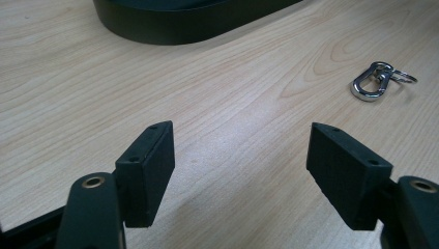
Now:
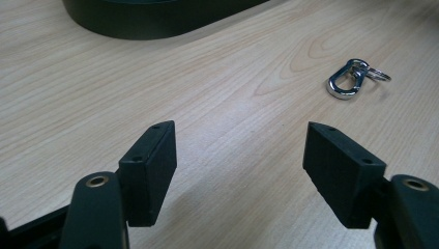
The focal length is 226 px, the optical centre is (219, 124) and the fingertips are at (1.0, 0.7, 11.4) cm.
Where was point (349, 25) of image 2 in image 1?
[370, 29]
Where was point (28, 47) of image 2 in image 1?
[67, 52]
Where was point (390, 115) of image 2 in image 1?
[417, 117]
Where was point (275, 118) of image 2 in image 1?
[302, 119]
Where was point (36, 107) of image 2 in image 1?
[78, 108]
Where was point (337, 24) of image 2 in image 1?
[357, 28]
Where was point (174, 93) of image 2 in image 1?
[204, 95]
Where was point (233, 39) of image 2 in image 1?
[257, 44]
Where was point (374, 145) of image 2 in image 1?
[402, 146]
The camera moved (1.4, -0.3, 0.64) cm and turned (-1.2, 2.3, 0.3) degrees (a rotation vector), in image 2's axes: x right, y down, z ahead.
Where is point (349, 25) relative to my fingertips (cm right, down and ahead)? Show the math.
Match in image 1: (370, 29)
Lens distortion: small
With the camera's turn undone = (370, 29) rotated by (1.2, -2.3, -0.3) degrees = (358, 25)
Parallax in x = 358 - 349 = 9 px, too small to triangulate
Depth: about 24.3 cm
Right of the camera: about 14.1 cm
Down from the camera: about -10.8 cm
From the fingertips = (right, down, depth) - fingertips = (14.1, -10.8, 24.3) - (1.0, 0.7, 11.4) = (13.1, -11.5, 12.9) cm
Between the fingers? no
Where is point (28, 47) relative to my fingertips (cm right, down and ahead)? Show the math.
Match in image 1: (67, 52)
Lens distortion: small
With the camera's turn undone = (67, 52) rotated by (1.2, -2.3, -0.3) degrees = (52, 45)
Parallax in x = 52 - 28 = 24 px
Pixels from centre = 52 - 219 = -167 px
Depth = (focal length * move right - pixels from centre * move ahead) / parallax = (226 * 1.4 - (-167) * 0.64) / 24 = (316.4 - (-106.88)) / 24 = 423.28 / 24 = 17.6 cm
Right of the camera: about -15.1 cm
Down from the camera: about -6.1 cm
From the fingertips = (right, down, depth) - fingertips = (-15.1, -6.1, 17.6) - (1.0, 0.7, 11.4) = (-16.1, -6.8, 6.2) cm
Between the fingers? no
